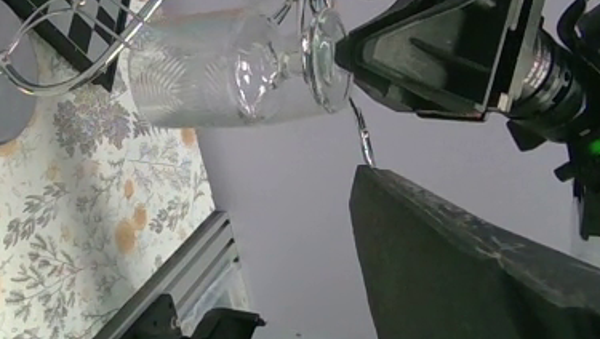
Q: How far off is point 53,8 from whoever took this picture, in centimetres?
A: It's roughly 64.7 cm from the lens.
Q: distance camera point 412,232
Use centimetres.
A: Point 412,232 sits about 12.0 cm away.
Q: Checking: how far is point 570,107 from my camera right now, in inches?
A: Roughly 18.3 in from the viewpoint.
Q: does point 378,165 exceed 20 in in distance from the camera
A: Yes.
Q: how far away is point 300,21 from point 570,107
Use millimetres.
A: About 180 mm.
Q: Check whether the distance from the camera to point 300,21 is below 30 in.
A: Yes.
